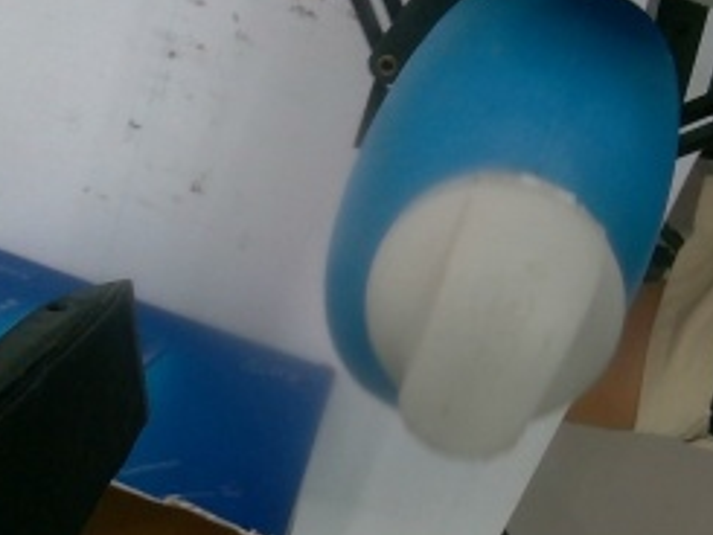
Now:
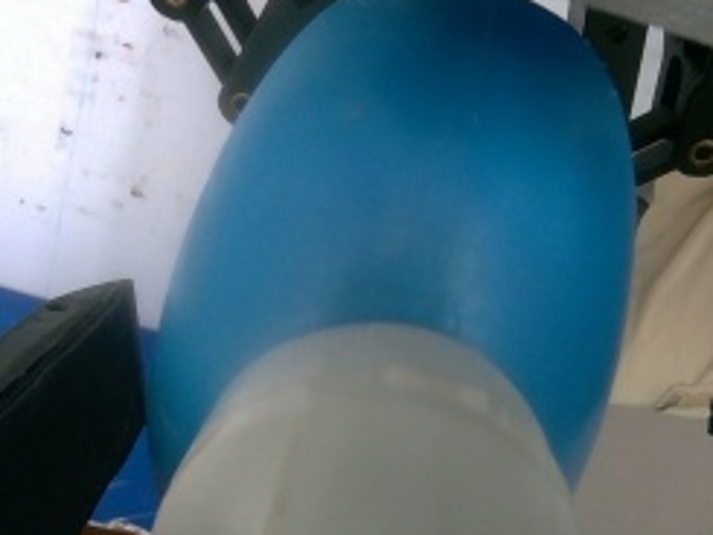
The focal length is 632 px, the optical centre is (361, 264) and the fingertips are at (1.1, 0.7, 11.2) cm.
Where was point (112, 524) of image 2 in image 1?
[167, 500]
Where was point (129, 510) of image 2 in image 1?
[182, 488]
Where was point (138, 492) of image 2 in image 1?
[190, 470]
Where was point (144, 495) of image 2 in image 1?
[198, 472]
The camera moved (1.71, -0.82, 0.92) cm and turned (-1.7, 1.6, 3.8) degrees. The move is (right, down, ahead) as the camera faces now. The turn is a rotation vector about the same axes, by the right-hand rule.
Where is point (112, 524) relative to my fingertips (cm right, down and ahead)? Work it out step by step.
Match in image 1: (167, 500)
Lens distortion: small
Without the rotation = (167, 500) rotated by (1.7, -1.6, -3.8) degrees = (165, 494)
Shift in x = 165 - 112 = 53 px
Pixels from centre = 165 - 361 = -196 px
Depth = (focal length · move right - pixels from centre · move ahead) / shift = (632 · 1.71 - (-196) · 0.92) / 53 = (1080.72 - (-180.32)) / 53 = 1261.04 / 53 = 23.8 cm
Right of the camera ≈ -9.5 cm
Down from the camera ≈ 9.9 cm
Offset = (right, down, depth) - fingertips = (-9.5, 9.9, 23.8) - (1.1, 0.7, 11.2) = (-10.6, 9.2, 12.6) cm
Between the fingers? no
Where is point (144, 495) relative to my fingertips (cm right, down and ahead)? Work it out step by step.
Match in image 1: (198, 472)
Lens distortion: small
Without the rotation = (198, 472) rotated by (1.7, -1.6, -3.8) degrees = (194, 464)
Shift in x = 194 - 144 = 50 px
Pixels from centre = 194 - 361 = -167 px
Depth = (focal length · move right - pixels from centre · move ahead) / shift = (632 · 1.71 - (-167) · 0.92) / 50 = (1080.72 - (-153.64)) / 50 = 1234.36 / 50 = 24.7 cm
Right of the camera = (x - centre x) · depth / focal length = (144 - 361) · 24.7 / 632 = -8.5 cm
Down from the camera = (y - centre y) · depth / focal length = (495 - 264) · 24.7 / 632 = 9.0 cm
Offset = (right, down, depth) - fingertips = (-8.5, 9.0, 24.7) - (1.1, 0.7, 11.2) = (-9.6, 8.3, 13.5) cm
Between the fingers? no
